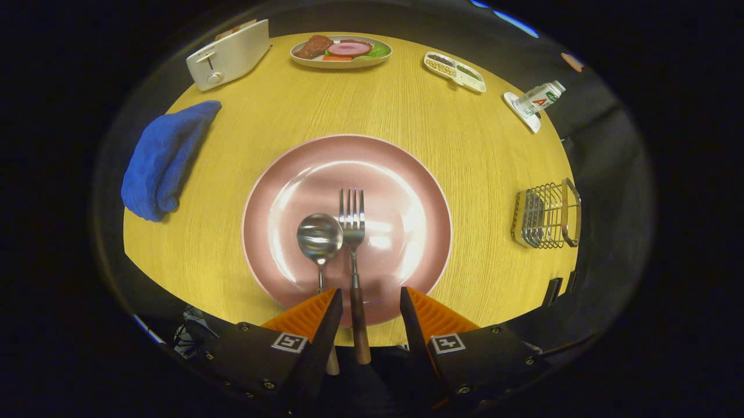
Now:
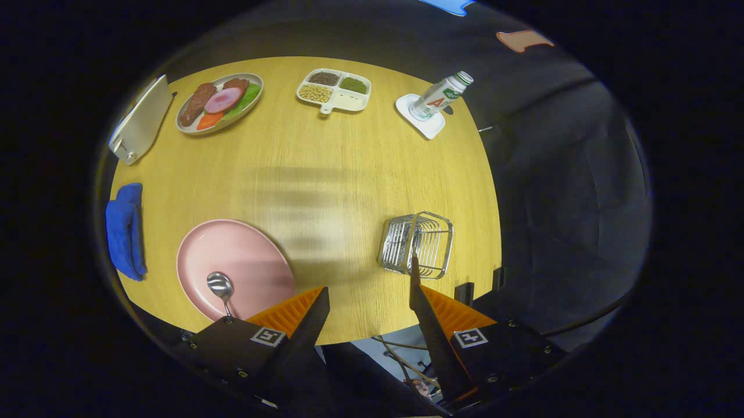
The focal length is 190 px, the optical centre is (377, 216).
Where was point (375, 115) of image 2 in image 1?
[490, 100]
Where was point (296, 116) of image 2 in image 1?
[428, 80]
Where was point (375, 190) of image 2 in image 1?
[507, 162]
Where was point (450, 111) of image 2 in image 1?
[539, 116]
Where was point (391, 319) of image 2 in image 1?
[503, 306]
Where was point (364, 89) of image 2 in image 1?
[477, 78]
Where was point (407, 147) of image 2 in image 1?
[521, 134]
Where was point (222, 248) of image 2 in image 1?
[346, 177]
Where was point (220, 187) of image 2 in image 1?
[351, 114]
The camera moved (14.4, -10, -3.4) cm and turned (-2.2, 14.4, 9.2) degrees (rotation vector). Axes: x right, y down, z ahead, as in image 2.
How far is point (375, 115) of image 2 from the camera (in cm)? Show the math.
Match in image 1: (490, 100)
Lens distortion: too large to triangulate
Estimated depth: about 39.1 cm
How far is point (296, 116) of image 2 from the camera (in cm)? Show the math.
Match in image 1: (428, 80)
Lens distortion: too large to triangulate
Estimated depth: about 30.8 cm
